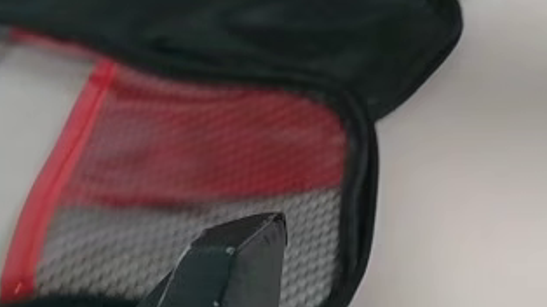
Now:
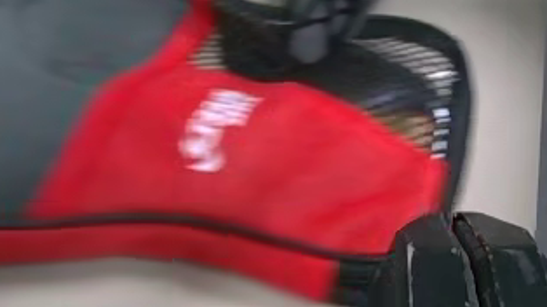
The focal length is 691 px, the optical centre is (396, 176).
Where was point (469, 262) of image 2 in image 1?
on the gripper
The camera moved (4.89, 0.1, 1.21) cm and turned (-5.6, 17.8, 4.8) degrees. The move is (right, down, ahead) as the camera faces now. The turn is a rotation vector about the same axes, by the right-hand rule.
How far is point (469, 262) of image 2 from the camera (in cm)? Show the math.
Same point in image 1: it moves with the camera, so can't triangulate
Depth by eye ≈ 7.7 cm
